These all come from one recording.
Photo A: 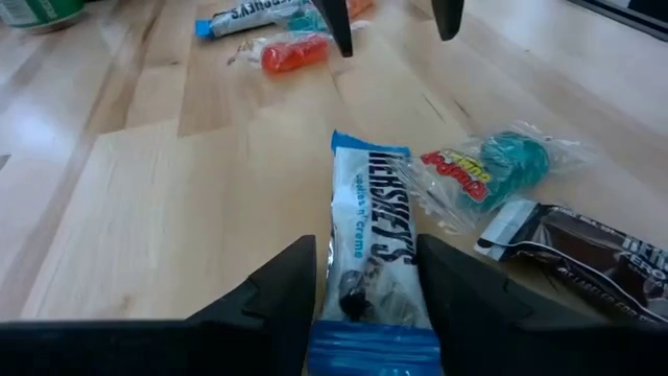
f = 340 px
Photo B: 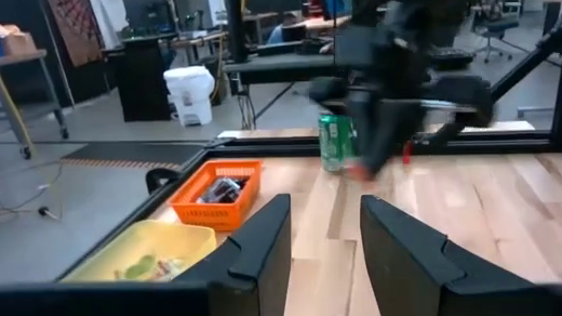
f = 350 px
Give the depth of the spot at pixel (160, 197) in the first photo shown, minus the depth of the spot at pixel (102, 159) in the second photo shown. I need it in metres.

-3.395

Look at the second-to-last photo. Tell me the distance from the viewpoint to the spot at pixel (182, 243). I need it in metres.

0.121

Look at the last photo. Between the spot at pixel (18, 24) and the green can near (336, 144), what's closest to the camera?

green can near (336, 144)

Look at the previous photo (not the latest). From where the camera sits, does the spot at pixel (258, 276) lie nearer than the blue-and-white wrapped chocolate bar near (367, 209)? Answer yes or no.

Yes

